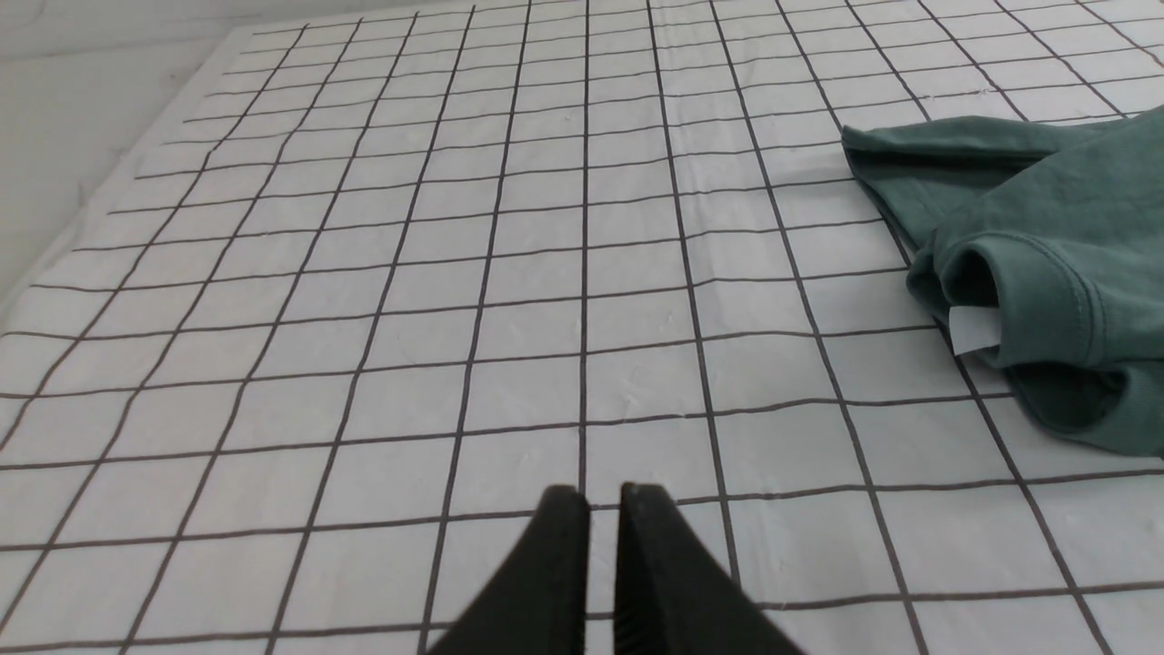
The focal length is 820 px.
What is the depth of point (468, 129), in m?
0.510
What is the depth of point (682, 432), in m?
0.298
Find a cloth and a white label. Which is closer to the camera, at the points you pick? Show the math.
Cloth: pixel (1020, 201), depth ≈ 32.4 cm
White label: pixel (976, 321), depth ≈ 27.5 cm
Comparison: 27.5 < 32.4
Answer: white label
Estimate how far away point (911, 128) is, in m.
0.397
